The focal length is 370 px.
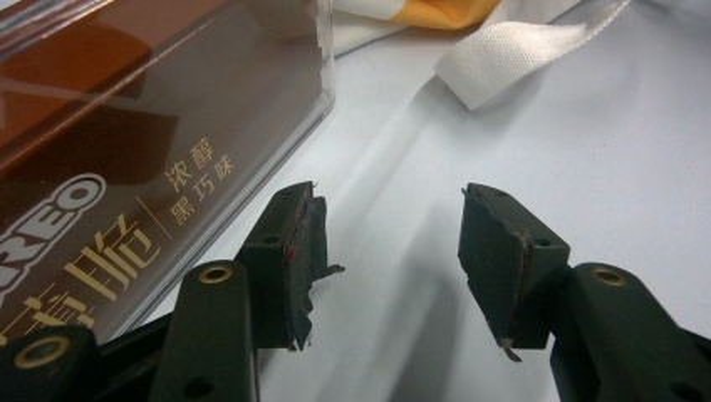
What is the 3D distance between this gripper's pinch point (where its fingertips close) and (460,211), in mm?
33

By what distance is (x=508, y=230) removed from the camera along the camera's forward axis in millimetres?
69

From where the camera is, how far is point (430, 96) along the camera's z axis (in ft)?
0.533

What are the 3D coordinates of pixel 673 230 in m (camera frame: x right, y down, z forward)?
(0.111, 0.010, 0.126)

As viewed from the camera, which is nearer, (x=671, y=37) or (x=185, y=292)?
(x=185, y=292)

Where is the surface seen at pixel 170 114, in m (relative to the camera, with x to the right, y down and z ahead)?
(-0.044, -0.021, 0.087)

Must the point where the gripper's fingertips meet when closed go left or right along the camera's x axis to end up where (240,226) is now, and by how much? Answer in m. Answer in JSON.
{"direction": "left", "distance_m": 0.049}

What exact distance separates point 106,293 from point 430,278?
9.0 cm

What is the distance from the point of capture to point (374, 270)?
4.62 inches

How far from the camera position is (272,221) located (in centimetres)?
7.7

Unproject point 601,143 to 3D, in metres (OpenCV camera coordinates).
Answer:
(0.100, -0.024, 0.148)

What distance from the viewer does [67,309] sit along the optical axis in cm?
8.2

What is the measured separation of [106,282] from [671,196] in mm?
185

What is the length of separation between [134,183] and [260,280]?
4.2 centimetres

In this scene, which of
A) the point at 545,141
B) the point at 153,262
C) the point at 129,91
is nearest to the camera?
the point at 129,91

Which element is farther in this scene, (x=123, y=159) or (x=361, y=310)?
(x=361, y=310)

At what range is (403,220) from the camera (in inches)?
5.02

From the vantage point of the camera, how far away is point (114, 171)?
0.261 ft

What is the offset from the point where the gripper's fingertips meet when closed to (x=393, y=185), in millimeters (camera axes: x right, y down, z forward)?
(4, -8, 24)

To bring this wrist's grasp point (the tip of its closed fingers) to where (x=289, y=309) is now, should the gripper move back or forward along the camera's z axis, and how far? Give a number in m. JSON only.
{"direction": "back", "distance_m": 0.043}

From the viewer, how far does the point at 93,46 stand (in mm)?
66

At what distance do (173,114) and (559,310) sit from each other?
9.3 centimetres

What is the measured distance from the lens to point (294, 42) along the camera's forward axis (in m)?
0.117

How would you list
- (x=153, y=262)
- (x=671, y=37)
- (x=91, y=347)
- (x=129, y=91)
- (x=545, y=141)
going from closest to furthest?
(x=91, y=347)
(x=129, y=91)
(x=153, y=262)
(x=545, y=141)
(x=671, y=37)

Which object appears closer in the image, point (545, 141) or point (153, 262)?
point (153, 262)

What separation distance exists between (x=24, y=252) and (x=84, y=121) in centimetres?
2.7

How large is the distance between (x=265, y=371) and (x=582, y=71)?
0.187 metres
